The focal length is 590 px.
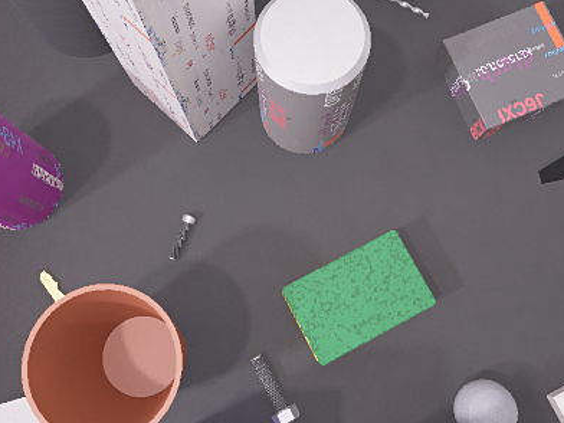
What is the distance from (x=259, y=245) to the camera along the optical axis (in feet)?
1.410

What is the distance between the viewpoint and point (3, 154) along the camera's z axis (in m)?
0.342

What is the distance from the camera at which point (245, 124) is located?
0.448 m

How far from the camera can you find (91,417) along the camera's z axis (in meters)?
0.347

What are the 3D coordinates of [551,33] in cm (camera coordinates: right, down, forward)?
(19.6, -12.9, 43.2)

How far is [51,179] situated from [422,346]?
28.4cm

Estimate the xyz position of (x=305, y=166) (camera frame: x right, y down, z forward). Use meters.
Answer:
(0.018, -0.034, 0.441)

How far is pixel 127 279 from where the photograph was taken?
42.5cm

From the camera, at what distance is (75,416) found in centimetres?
33.8

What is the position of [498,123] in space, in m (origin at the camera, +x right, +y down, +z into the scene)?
(0.153, -0.063, 0.419)

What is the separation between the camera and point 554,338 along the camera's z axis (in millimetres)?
417

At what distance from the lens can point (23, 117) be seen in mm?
449

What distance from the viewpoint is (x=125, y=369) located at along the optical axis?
1.343 feet
